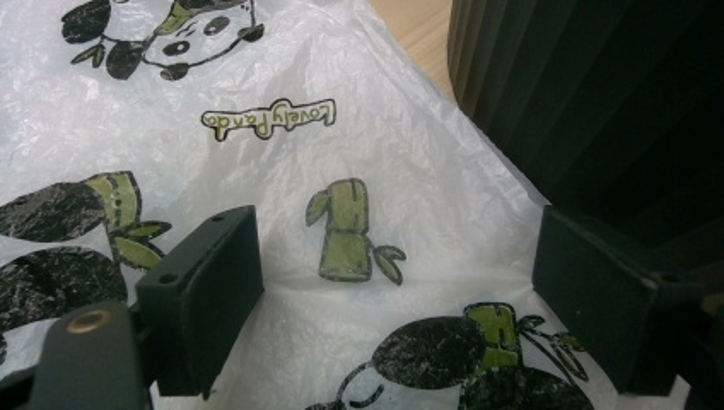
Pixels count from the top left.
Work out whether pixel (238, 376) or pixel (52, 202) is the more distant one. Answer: Pixel (52, 202)
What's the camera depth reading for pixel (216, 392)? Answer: About 0.080 meters
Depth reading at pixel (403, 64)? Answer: About 0.126 meters
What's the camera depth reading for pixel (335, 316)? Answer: About 0.098 meters
